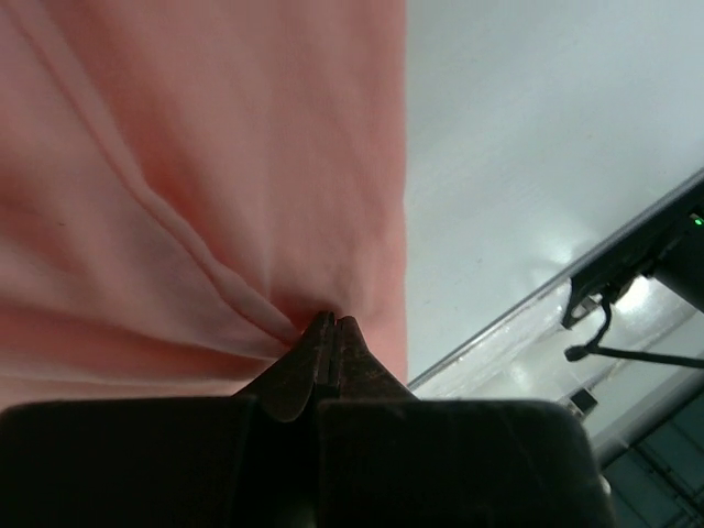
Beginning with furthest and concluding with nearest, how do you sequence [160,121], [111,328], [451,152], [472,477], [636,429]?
[636,429] > [451,152] > [111,328] > [160,121] > [472,477]

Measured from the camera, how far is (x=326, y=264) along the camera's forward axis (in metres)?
0.13

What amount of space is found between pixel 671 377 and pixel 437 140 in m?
2.16

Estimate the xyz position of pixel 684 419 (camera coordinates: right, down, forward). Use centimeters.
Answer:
(135.1, 61.2, 174.5)

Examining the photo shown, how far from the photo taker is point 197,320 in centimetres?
11.8

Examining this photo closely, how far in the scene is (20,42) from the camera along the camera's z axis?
0.06m

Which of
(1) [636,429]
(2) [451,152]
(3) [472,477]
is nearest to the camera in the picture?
(3) [472,477]

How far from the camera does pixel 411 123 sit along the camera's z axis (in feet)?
0.39

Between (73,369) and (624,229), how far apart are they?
0.995 ft

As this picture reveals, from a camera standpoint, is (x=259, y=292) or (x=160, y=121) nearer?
(x=160, y=121)

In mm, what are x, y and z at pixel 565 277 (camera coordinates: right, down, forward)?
(137, 5, 278)

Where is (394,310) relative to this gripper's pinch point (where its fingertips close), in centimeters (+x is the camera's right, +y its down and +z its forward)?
(2.1, -0.1, 1.7)

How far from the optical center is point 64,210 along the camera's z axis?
83 millimetres

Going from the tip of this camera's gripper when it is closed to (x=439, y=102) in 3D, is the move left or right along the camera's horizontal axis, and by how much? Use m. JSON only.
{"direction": "right", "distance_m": 0.029}

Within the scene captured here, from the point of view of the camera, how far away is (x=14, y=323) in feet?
0.30

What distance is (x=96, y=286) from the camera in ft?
0.31

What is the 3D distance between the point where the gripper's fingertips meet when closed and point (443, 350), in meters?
0.12

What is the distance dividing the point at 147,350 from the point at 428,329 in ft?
0.46

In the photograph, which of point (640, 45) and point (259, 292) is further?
point (640, 45)

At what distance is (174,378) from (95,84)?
84 mm

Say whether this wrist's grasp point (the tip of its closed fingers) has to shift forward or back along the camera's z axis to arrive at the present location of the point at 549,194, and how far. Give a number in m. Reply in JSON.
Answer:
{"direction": "forward", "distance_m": 0.039}

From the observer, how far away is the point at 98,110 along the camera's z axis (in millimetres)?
74

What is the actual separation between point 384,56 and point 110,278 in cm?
7.9

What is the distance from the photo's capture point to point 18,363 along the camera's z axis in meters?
0.10

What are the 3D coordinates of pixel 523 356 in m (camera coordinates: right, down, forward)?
(0.137, 0.071, 0.351)

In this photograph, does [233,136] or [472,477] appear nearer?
[472,477]

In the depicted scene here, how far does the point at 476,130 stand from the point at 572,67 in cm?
3.9
